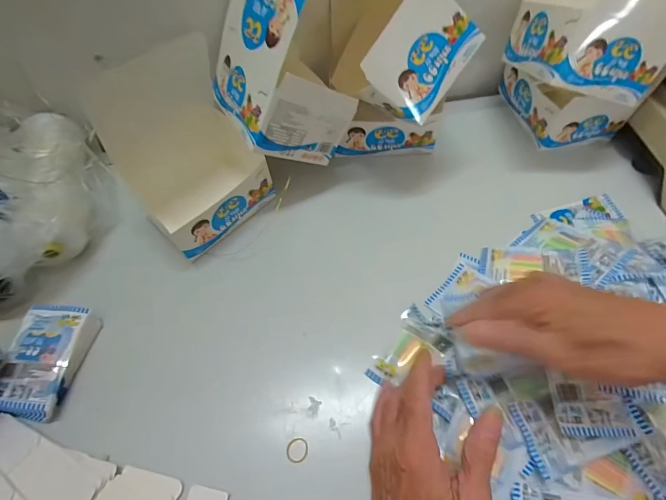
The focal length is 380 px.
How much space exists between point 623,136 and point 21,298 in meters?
0.767

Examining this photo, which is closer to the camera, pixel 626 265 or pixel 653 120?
pixel 626 265

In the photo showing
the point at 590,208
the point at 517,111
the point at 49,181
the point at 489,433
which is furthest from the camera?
the point at 517,111

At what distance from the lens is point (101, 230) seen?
0.466m

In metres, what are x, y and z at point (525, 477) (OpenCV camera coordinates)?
(0.164, 0.194, 0.322)

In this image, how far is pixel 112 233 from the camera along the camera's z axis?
0.468 metres

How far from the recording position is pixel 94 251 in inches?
18.00

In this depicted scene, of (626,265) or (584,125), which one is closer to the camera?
(626,265)

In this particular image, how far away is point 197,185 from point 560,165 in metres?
0.495

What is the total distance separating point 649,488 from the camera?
0.313m

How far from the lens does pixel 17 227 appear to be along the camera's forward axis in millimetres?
382

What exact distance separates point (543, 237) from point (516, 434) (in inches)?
8.69

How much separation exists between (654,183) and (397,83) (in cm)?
37.1

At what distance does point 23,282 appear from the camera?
0.415 metres

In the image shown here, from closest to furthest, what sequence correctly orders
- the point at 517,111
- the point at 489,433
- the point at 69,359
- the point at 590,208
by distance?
1. the point at 489,433
2. the point at 69,359
3. the point at 590,208
4. the point at 517,111

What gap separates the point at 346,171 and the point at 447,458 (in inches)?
14.32

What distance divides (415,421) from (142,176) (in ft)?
1.208

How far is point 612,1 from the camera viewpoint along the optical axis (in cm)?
35.7

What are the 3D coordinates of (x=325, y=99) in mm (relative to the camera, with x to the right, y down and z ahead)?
(-8, -160, 403)

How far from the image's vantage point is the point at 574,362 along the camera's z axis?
24.6cm

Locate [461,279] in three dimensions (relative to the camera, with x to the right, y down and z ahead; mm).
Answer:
(140, 32, 414)

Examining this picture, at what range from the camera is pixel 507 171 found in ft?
1.753

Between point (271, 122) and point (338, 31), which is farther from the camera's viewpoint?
point (338, 31)
